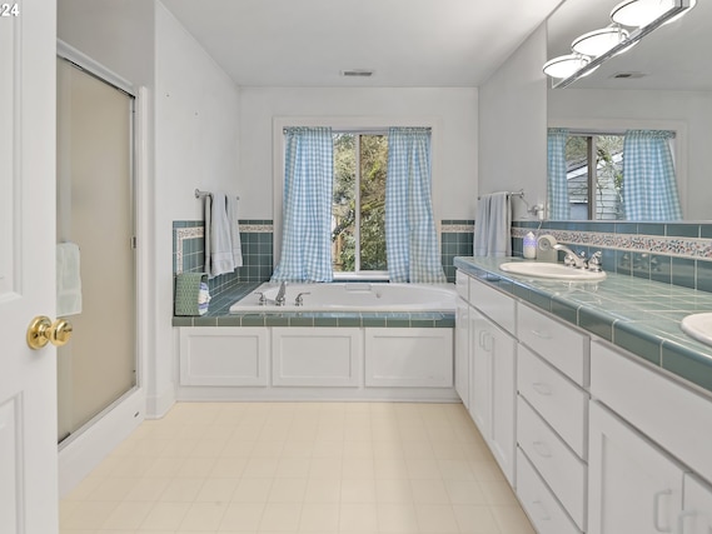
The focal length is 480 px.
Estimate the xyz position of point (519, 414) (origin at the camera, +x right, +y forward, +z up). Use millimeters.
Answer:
(583, 1712, -525)

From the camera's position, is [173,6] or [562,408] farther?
[173,6]

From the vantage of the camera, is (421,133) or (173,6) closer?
(173,6)

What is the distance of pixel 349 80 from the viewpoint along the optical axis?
390 cm

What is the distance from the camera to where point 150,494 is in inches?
76.6

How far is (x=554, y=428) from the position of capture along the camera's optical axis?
1384mm

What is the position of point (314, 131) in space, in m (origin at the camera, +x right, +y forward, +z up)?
(-0.35, 4.11, 1.15)

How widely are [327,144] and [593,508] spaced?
3485 millimetres

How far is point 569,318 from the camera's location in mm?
1282

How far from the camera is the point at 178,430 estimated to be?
8.36 feet

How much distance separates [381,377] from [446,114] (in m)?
2.37

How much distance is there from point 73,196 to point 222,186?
5.42 ft

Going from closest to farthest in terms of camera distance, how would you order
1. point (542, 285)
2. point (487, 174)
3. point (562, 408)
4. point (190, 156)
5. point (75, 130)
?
point (562, 408) → point (542, 285) → point (75, 130) → point (190, 156) → point (487, 174)

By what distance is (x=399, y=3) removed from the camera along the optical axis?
2.61 m

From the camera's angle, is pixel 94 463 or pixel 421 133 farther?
pixel 421 133

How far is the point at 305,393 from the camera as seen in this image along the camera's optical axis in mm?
2970

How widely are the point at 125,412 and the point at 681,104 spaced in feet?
9.05

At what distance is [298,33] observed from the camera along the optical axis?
3.00 meters

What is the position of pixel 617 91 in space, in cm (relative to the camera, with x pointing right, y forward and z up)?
(112, 205, 75)

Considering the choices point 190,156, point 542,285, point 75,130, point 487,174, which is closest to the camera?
point 542,285

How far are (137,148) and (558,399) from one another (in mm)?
2309

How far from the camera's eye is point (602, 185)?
2.19m

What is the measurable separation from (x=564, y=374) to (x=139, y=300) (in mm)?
2143
